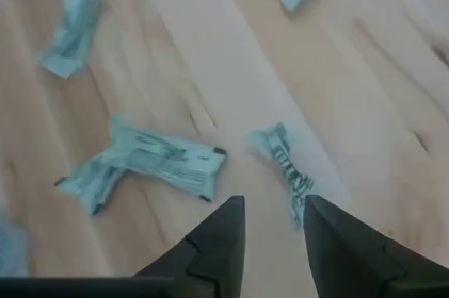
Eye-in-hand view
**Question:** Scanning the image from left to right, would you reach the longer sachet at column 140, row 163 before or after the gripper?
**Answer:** before

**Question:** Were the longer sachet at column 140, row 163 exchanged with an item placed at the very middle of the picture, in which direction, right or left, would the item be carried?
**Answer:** left

